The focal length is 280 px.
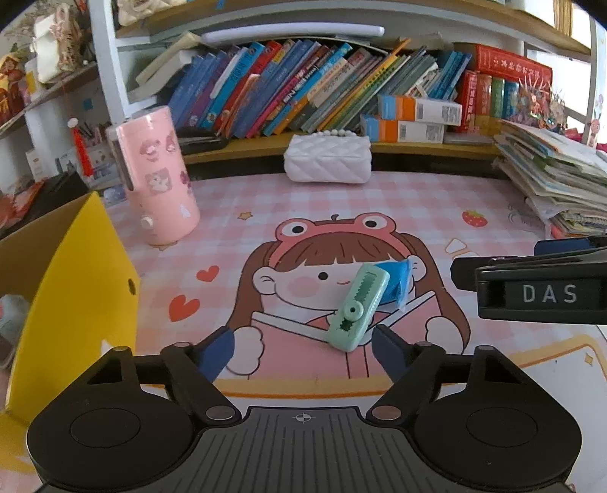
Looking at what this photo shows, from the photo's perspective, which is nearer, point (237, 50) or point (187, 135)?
point (237, 50)

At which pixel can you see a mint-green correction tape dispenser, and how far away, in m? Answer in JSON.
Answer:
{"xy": [359, 305], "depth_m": 0.200}

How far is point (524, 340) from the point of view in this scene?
0.604 ft

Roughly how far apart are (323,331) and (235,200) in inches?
9.99

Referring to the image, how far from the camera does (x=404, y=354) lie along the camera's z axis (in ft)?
0.331

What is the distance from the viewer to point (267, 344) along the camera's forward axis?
21.3 cm

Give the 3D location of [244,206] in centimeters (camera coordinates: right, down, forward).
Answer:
(-8.4, -7.5, 37.7)

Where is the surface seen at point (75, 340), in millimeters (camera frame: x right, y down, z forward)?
(-140, 48, 126)

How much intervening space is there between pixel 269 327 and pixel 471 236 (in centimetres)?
25.2

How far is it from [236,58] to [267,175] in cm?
23.2

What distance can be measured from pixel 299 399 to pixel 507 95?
0.680 meters

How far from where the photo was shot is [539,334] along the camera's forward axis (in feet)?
0.607

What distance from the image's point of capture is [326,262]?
0.921ft

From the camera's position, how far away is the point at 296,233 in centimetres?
32.1

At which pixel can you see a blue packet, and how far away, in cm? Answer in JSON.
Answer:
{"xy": [398, 283], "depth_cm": 21.8}

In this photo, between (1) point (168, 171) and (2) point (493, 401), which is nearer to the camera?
(2) point (493, 401)

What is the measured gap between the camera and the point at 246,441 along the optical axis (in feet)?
0.165

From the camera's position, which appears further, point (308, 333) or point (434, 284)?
point (434, 284)

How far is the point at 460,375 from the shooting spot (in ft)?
0.262
